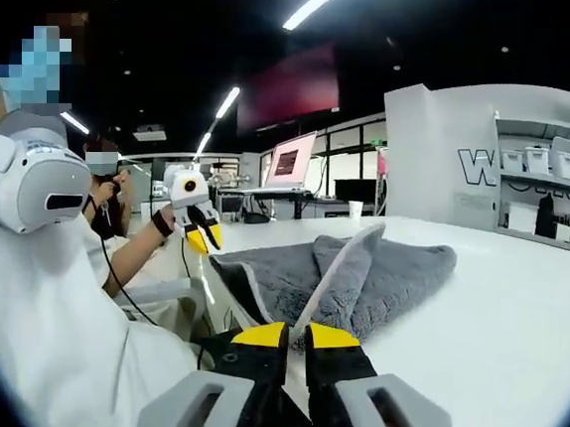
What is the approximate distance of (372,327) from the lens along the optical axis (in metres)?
0.137

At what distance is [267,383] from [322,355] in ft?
0.087

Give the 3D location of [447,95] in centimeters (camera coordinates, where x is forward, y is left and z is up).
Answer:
(189.9, -220.4, 170.0)

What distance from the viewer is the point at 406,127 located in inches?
93.16

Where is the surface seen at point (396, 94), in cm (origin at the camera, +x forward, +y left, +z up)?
(241.0, -160.9, 178.8)

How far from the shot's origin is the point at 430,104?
2.063m

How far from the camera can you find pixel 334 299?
5.69 inches

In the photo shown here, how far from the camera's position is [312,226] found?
2.340ft

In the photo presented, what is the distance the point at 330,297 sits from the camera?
0.148 m

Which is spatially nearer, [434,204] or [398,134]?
[434,204]

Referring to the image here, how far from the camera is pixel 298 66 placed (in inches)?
30.00

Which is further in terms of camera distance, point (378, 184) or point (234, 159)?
point (234, 159)

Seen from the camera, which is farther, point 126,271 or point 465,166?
point 465,166

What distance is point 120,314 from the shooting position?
18.6cm

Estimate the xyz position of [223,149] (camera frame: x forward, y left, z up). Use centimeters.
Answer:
(578.5, 178.7, 189.4)

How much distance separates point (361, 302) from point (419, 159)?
2802 mm

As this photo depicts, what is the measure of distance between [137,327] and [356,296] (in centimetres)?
29.4

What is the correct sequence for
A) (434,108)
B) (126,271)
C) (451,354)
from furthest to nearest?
(434,108) > (126,271) > (451,354)

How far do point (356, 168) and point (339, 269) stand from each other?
165.99 inches

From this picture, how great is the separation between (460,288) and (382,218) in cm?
87.5

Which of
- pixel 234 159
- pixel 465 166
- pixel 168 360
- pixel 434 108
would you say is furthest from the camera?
pixel 234 159

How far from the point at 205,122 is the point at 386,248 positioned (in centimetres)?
518.1

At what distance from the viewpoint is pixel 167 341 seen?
0.736ft
